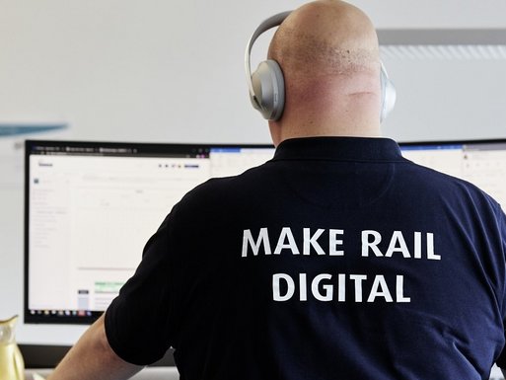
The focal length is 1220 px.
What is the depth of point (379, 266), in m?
1.58
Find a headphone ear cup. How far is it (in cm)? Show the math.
Position in the image: (268, 90)
Endpoints: (266, 60), (271, 119)
Span in pixels = √((271 − 266)² + (119 − 60)²) = 59 px
True span ≈ 8.4 cm
Distance = focal length × true span ÷ span in pixels = 1220 × 8.4 ÷ 59 = 173.7 cm
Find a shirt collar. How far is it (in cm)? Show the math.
Position in the image: (338, 149)
Endpoints: (276, 149), (399, 149)
Span in pixels = 399 − 276 = 123 px
True span ≈ 16.8 cm
Distance = focal length × true span ÷ span in pixels = 1220 × 16.8 ÷ 123 = 166.6 cm
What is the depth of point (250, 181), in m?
1.64
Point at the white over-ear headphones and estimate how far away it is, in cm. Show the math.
Position in the image: (274, 80)
Endpoints: (245, 68), (395, 100)
Span in pixels = √((395 − 245)² + (100 − 68)²) = 153 px
True span ≈ 21.8 cm
Distance = focal length × true span ÷ span in pixels = 1220 × 21.8 ÷ 153 = 173.8 cm
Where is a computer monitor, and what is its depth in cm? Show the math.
Position in the image: (105, 215)
Endpoints: (26, 278), (270, 146)
Span in pixels = √((270 − 26)² + (278 − 146)²) = 277 px
True span ≈ 57.7 cm
Distance = focal length × true span ÷ span in pixels = 1220 × 57.7 ÷ 277 = 254.1 cm
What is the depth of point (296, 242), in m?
1.59
